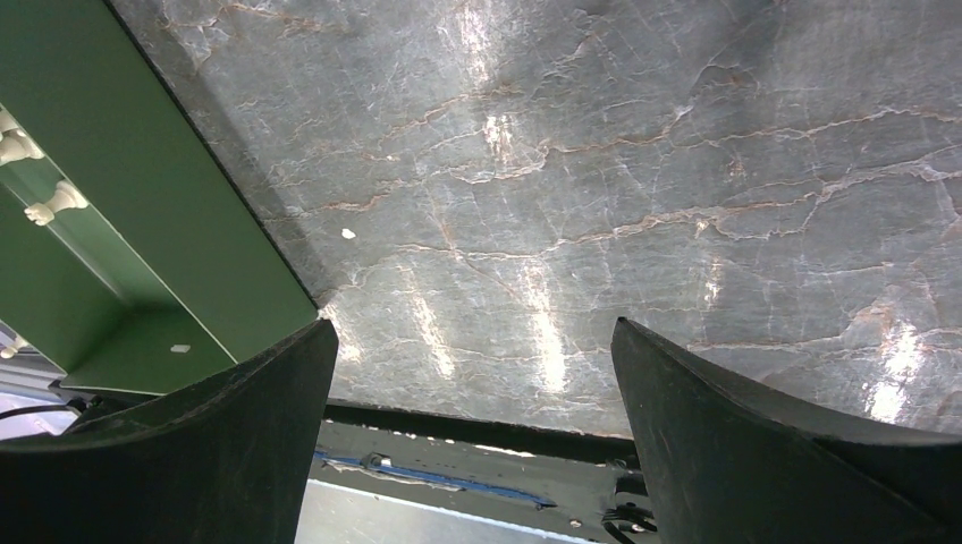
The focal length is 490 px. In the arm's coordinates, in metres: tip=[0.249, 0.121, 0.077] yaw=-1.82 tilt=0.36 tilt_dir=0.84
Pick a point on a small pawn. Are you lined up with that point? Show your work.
Small pawn: at (38, 214)
Spot straight below the gripper: (527, 209)
Gap right in the picture ≈ -0.262 m
Gap up in the picture ≈ -0.038 m
Picture right, in the arm's axes = (cos(yaw), sin(yaw)) = (cos(-1.82), sin(-1.82)) = (-0.247, -0.969)
Picture up, in the arm's axes = (-sin(yaw), cos(yaw)) = (0.969, -0.247)
Move = gap right · picture right + gap up · picture up = -0.262 · (-0.247, -0.969) + (-0.038) · (0.969, -0.247) = (0.028, 0.263) m
Goal = tip + move = (0.249, 0.121) + (0.028, 0.263) = (0.277, 0.384) m
Length of the move = √(0.028² + 0.263²) = 0.264 m
Lined up (within 0.02 m)? 0.264 ≥ 0.02, so no
